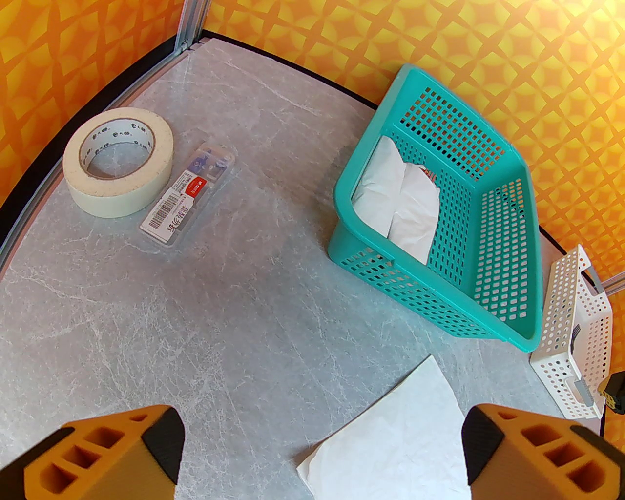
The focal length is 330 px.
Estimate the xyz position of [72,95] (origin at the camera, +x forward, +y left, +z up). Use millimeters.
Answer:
(257, 289, 197)

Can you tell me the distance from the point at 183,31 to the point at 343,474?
2.113ft

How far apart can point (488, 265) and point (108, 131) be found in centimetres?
48.4

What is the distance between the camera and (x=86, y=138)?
0.236 meters

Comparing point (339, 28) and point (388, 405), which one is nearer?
point (388, 405)

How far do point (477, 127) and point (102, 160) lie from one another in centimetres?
51.0

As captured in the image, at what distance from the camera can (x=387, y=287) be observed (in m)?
0.318

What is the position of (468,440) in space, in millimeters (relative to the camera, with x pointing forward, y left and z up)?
(83, -48, -56)

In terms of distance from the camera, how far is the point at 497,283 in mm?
361

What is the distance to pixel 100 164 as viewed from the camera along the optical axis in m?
0.270

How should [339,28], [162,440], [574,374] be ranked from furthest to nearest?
[339,28], [574,374], [162,440]

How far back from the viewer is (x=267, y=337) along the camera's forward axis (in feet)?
0.912

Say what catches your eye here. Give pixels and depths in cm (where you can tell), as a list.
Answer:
- tape roll (120, 161): 28.1 cm
- small clear case (188, 195)
- napkin (395, 440): 28.1 cm

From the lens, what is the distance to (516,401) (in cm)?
36.7

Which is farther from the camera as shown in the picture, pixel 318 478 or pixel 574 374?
pixel 574 374

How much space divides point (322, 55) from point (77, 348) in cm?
51.0

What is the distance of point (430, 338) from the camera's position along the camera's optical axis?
0.348 meters

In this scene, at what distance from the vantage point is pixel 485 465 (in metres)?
0.069
